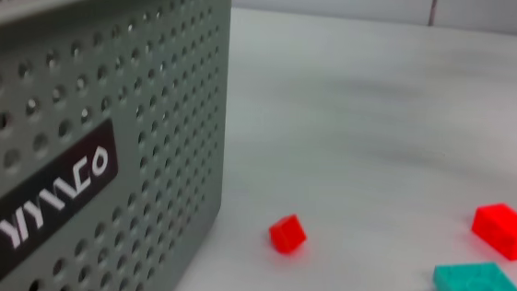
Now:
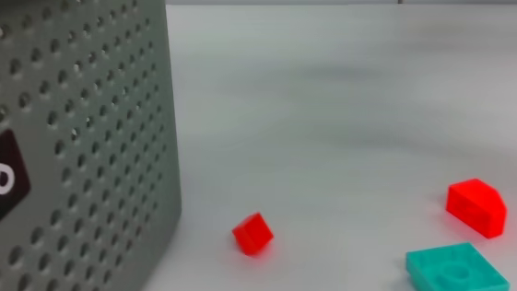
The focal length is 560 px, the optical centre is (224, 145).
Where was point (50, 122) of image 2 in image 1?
[138, 114]
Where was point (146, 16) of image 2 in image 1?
[217, 23]
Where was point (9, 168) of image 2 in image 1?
[105, 152]
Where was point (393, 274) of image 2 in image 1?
[419, 285]
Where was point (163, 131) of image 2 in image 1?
[216, 129]
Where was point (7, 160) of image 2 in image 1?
[105, 145]
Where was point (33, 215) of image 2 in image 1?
[116, 195]
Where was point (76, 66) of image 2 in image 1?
[161, 66]
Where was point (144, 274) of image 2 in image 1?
[188, 261]
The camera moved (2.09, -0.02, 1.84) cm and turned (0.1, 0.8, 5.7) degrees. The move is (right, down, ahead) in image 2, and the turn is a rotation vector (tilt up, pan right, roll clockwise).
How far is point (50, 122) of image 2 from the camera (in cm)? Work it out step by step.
In image 1: (138, 114)
Lens distortion: small
Corrected for the turn = (138, 114) rotated by (-0.1, -0.8, -5.7) degrees = (127, 124)
Parallax in x = 127 - 50 = 77 px
Pixels from centre = 127 - 224 = -97 px
Depth = (focal length × move right - pixels from centre × move ahead) / parallax = (560 × 2.09 - (-97) × 1.84) / 77 = (1170.4 - (-178.48)) / 77 = 1348.88 / 77 = 17.5 cm
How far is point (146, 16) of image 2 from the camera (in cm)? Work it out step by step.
In image 1: (217, 23)
Lens distortion: small
Corrected for the turn = (217, 23) rotated by (-0.1, -0.8, -5.7) degrees = (197, 26)
Parallax in x = 197 - 146 = 51 px
Pixels from centre = 197 - 224 = -27 px
Depth = (focal length × move right - pixels from centre × move ahead) / parallax = (560 × 2.09 - (-27) × 1.84) / 51 = (1170.4 - (-49.68)) / 51 = 1220.08 / 51 = 23.9 cm
